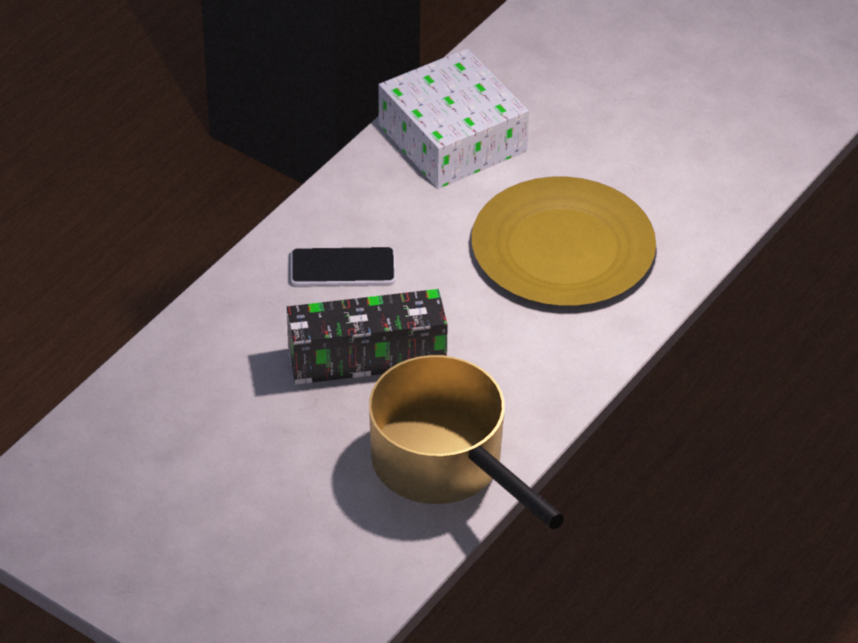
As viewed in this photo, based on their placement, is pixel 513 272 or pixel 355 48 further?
pixel 355 48

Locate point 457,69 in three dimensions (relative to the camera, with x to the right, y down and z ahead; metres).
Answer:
(0.040, -0.359, 3.902)

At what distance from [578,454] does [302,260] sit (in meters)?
1.16

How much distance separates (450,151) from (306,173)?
1420mm

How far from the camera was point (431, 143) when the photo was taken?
3801mm

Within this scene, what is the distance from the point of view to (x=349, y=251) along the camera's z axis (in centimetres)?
374.2

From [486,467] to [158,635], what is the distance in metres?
0.45

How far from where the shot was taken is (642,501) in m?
4.69

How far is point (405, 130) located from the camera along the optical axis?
3858mm

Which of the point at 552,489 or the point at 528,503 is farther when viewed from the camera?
the point at 552,489

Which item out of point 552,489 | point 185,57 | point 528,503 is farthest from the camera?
point 185,57

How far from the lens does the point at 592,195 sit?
12.530 ft

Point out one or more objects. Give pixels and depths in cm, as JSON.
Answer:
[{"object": "phone", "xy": [343, 266], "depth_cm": 372.2}, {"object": "box", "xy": [364, 334], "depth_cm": 353.4}]

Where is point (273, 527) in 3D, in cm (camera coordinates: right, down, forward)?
(-19.3, 25.6, 341.4)

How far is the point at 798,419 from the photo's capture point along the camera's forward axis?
4.83 m

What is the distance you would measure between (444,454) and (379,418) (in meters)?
0.16

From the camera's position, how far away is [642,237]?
3761mm

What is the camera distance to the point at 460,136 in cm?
380.3
